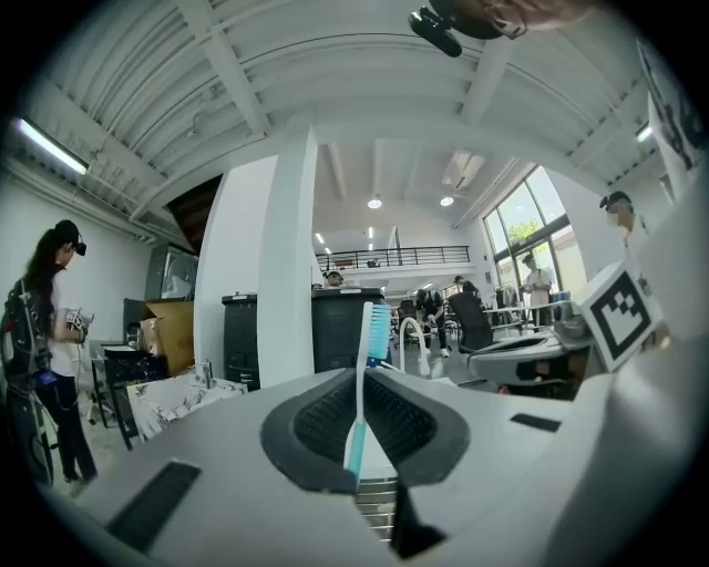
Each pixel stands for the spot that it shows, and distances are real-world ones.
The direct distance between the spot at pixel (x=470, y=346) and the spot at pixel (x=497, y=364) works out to 5.3 ft.
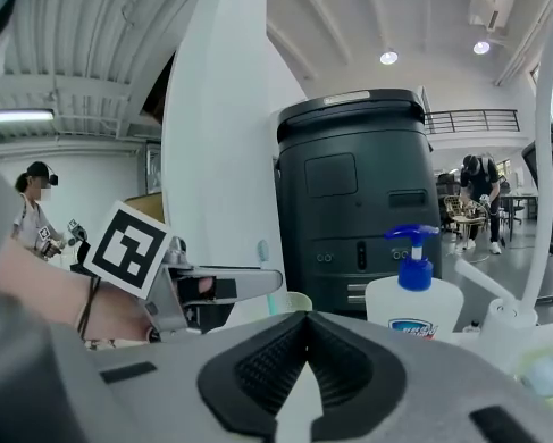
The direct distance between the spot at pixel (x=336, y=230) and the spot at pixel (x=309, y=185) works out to 0.5 ft.
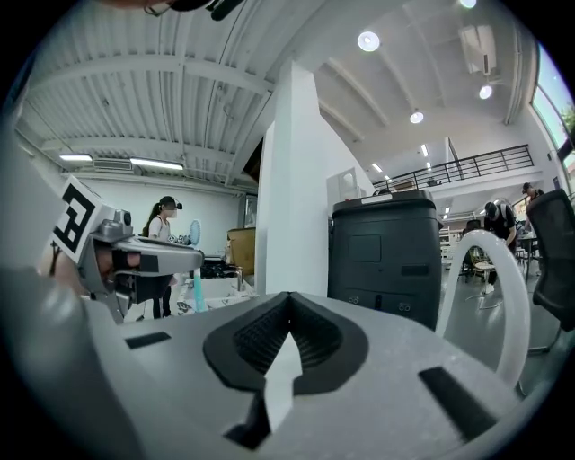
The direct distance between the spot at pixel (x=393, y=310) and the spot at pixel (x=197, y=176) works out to 15.2 ft.
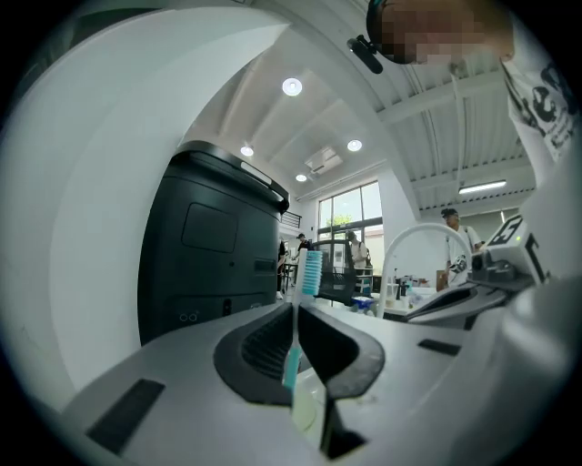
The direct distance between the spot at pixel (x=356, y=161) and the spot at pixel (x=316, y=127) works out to 7.0 ft.
